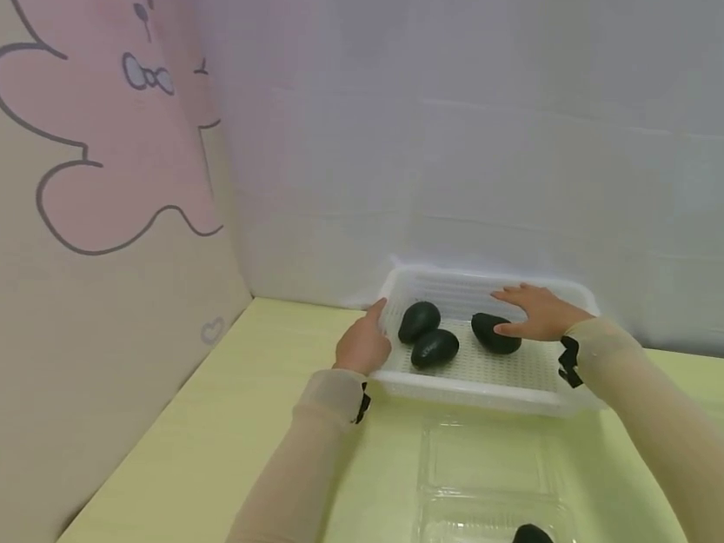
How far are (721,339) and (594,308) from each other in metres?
0.24

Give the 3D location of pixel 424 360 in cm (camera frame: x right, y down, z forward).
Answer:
(9.5, 15.0, 62.6)

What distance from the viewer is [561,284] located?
2.052 feet

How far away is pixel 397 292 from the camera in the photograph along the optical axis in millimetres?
692

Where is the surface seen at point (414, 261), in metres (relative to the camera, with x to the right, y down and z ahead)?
(0.090, -0.019, 0.695)

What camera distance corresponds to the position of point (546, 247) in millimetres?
613

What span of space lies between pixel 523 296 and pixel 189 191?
500 mm

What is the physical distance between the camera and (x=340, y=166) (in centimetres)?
66.4

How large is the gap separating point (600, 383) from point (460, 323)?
30.4 centimetres

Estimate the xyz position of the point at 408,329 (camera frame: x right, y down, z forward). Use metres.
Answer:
(0.077, 0.107, 0.684)

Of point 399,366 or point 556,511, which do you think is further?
point 399,366

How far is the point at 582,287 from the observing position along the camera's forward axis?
2.024ft

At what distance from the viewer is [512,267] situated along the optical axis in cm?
64.3

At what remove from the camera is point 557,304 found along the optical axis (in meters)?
0.49

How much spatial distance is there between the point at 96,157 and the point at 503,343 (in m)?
0.59

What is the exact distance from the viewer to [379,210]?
0.68 meters

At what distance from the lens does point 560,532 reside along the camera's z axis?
0.44m

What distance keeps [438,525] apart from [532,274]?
40.4cm

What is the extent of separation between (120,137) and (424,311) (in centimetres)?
47.9
